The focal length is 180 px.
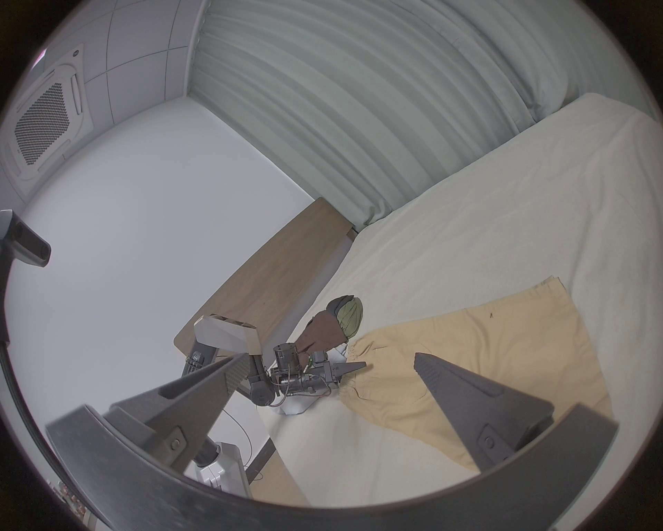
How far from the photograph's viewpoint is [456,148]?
30.63 inches

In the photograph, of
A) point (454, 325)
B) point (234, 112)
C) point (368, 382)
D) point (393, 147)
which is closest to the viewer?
point (454, 325)

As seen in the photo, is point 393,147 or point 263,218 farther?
point 263,218

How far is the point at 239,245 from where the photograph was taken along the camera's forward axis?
1111mm

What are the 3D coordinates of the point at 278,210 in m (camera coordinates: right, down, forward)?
(-0.415, -0.438, 1.341)

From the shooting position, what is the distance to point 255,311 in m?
0.977

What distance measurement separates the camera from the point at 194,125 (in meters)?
1.147

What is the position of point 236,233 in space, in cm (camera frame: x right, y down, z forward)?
(-64.3, -21.8, 112.3)

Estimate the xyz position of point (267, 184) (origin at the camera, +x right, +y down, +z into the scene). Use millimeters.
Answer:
(-525, -673, 1366)

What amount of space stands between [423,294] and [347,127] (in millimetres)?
1136

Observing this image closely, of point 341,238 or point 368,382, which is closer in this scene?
point 368,382

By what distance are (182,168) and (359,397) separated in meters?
1.729

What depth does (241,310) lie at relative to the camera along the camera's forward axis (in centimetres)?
94.4

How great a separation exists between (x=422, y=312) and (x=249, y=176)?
5.014 feet

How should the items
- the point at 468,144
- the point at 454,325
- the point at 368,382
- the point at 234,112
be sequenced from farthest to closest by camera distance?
the point at 234,112, the point at 468,144, the point at 368,382, the point at 454,325

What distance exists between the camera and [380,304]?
0.577 m

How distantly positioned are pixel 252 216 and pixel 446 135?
4.455 ft

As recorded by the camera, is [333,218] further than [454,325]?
Yes

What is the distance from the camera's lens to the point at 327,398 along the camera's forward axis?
0.423m

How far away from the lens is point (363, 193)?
1.316 m

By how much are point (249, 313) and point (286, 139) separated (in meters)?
1.314

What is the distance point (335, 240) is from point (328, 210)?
281 millimetres

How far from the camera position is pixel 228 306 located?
914mm
